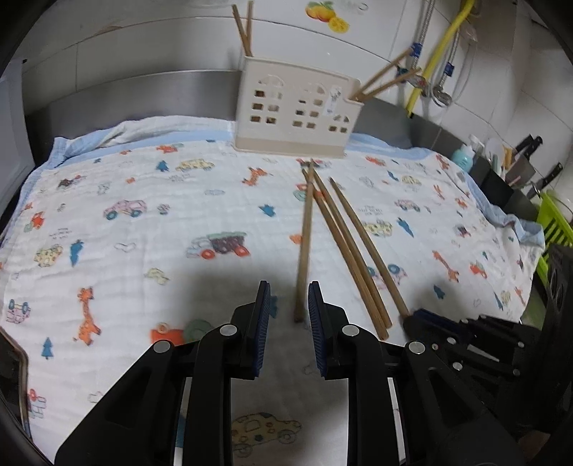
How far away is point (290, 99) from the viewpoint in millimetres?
263

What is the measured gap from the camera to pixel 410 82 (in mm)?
377

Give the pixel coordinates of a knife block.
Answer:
(501,183)

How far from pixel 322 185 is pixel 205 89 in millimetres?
259

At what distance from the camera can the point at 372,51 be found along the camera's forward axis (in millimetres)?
341

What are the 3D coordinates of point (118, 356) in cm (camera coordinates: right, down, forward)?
(-11.2, 8.2, 9.5)

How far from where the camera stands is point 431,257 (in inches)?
9.10

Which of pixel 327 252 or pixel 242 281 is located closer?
pixel 242 281

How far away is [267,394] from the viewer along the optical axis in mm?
108

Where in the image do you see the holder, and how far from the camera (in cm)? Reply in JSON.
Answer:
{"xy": [294, 111], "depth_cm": 27.8}

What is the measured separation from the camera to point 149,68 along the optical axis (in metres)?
0.243

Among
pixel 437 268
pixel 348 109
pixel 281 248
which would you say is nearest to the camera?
pixel 281 248

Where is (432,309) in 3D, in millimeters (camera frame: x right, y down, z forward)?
(143, 77, 176)

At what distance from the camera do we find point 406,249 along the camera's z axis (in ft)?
0.754

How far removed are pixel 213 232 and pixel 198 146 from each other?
0.592ft

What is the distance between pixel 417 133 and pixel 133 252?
711 millimetres

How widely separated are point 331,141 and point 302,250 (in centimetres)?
22.2

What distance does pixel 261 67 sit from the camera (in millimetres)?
221

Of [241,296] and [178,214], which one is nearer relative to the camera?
[241,296]

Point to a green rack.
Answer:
(553,229)
